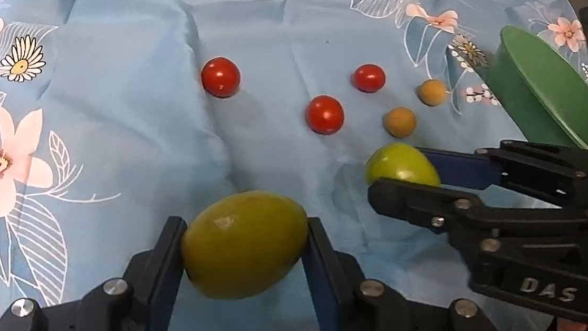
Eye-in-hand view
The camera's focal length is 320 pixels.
**Where, right or left, would the blue flowered cloth @ column 60, row 122 be in a left-right mirrored copy of the picture?**
right

**Would a camera move just long enough to touch the yellow-green oval fruit @ column 245, row 241 be too short to touch the small orange ball-shaped fruit @ column 400, row 122?**
yes

**If a level laser beam moves upward across the image from its bottom, which of the yellow-green oval fruit @ column 245, row 241 or the small orange ball-shaped fruit @ column 400, row 122 does it cross first?**
the yellow-green oval fruit

**If the blue flowered cloth @ column 60, row 122 were pushed a little toward the right edge of the frame, would it get farther from the centre?**
no

**Suppose the small orange ball-shaped fruit @ column 400, row 122 is dragged straight away from the yellow-green oval fruit @ column 245, row 241. Which way does it move in the camera's view, left or right?**
right

